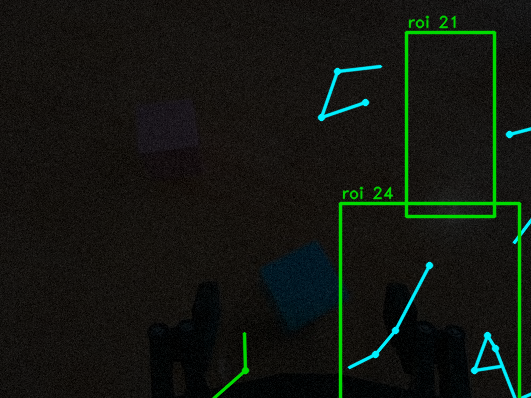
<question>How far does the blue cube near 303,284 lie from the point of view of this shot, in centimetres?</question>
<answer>18.3 cm</answer>
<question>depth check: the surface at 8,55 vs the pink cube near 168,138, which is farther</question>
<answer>The surface at 8,55</answer>
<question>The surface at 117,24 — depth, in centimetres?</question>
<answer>27.8 cm</answer>
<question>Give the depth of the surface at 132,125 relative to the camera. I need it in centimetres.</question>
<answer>24.7 cm</answer>
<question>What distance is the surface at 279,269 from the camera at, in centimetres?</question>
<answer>18.5 cm</answer>
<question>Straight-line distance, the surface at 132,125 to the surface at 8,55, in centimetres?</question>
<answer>9.6 cm</answer>
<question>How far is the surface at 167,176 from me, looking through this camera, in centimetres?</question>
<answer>23.2 cm</answer>
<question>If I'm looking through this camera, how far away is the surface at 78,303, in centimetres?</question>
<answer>20.5 cm</answer>
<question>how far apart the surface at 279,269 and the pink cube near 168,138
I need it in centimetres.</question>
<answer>8.6 cm</answer>
